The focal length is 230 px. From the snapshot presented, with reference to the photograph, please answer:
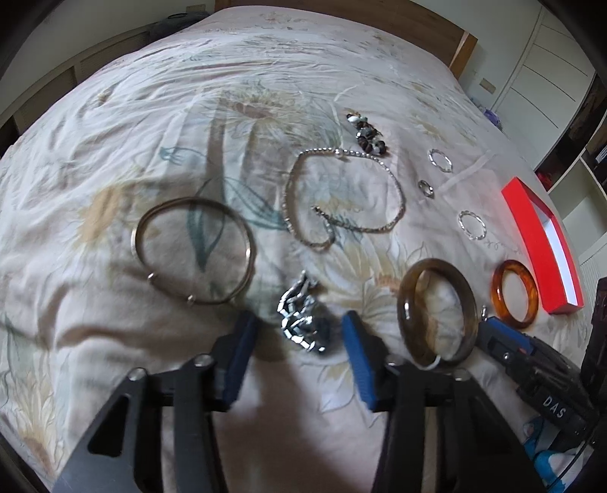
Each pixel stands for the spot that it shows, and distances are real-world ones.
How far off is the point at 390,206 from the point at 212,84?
27.3 centimetres

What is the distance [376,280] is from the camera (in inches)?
5.20

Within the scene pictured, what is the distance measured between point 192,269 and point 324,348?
0.250ft

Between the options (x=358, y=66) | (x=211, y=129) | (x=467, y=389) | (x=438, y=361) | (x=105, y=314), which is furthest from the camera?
(x=358, y=66)

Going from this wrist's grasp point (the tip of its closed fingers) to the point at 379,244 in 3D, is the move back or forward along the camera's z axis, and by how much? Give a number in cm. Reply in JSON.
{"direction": "forward", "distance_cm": 2.7}

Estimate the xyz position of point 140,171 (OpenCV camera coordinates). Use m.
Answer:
(-0.111, -0.059, 0.127)

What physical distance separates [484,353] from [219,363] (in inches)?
7.03

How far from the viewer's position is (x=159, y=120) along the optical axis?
178 millimetres

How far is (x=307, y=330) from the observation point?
108 mm

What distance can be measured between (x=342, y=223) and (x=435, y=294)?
0.267 ft

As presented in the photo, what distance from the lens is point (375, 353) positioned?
0.261 feet

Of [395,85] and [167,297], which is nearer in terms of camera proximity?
[167,297]

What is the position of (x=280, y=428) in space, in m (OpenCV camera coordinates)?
(-0.009, 0.075, 0.080)

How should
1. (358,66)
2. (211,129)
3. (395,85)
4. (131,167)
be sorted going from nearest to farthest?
1. (131,167)
2. (211,129)
3. (395,85)
4. (358,66)

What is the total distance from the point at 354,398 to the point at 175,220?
0.13 metres

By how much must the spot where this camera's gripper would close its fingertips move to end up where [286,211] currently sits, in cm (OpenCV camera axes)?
(-0.9, -6.4, 2.5)

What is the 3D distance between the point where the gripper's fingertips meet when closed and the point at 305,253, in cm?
3.8

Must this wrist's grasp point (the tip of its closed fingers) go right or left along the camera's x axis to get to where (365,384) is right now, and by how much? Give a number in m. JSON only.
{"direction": "right", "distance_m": 0.022}

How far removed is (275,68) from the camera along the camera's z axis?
0.29m

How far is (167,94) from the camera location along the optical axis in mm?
217

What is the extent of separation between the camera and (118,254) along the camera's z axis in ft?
0.30

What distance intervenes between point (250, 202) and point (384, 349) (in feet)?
0.39

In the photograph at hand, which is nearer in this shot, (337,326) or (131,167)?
(337,326)

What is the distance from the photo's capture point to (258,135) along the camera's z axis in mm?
184

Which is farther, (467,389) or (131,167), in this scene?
(131,167)

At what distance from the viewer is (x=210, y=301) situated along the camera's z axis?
10.6 cm

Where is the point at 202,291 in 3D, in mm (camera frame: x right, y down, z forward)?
(-48, 18, 107)
